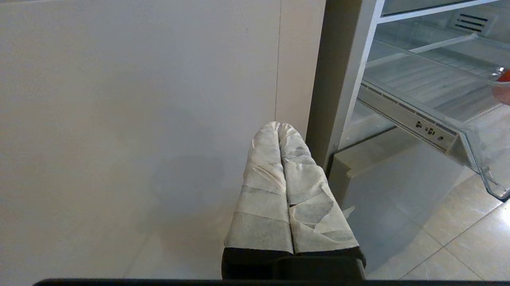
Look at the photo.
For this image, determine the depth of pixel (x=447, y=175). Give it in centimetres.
Approx. 76.8 cm.
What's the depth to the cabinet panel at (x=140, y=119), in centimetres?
Approx. 26.4 cm.
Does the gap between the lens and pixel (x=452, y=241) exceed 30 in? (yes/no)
Yes.
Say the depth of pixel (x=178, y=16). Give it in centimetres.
Approx. 23.6 cm.
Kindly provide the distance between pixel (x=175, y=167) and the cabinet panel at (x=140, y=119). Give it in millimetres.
Approx. 81 mm.
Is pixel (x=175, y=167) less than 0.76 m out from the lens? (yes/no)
Yes.
